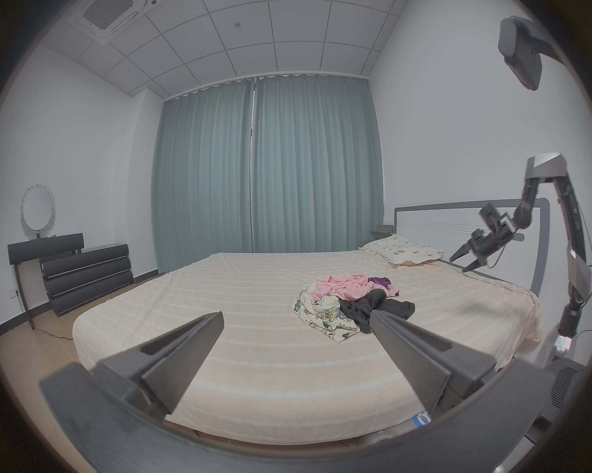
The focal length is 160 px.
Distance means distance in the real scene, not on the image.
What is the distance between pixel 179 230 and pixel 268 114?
2011 mm

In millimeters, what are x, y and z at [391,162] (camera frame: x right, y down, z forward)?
(1139, -877, 1618)

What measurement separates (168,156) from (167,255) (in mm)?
1476

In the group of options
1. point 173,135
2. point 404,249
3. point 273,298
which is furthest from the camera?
point 173,135

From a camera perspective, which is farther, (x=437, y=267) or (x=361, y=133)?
(x=361, y=133)

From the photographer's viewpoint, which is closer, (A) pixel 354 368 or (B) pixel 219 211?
(A) pixel 354 368

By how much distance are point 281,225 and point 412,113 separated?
1888 millimetres

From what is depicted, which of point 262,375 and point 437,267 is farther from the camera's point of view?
point 437,267

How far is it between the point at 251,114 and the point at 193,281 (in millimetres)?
2118

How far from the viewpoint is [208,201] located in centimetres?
191.7

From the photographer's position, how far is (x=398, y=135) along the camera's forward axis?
4.552 feet

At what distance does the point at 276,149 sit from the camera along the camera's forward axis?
72.41 inches

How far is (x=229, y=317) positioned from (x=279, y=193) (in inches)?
63.51

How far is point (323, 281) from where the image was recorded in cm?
64.7

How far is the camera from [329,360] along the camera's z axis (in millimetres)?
331

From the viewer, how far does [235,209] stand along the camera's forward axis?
1927 millimetres

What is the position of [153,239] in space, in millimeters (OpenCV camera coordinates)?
(-2187, 47, 1980)

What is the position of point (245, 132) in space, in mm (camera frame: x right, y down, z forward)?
(-638, -1348, 1810)

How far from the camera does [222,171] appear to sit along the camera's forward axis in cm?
187.1

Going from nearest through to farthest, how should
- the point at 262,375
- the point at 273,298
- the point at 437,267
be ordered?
the point at 262,375 → the point at 273,298 → the point at 437,267

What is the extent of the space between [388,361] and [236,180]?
2.116 metres

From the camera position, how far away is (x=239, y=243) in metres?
1.973

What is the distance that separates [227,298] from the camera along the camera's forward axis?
64.8 cm
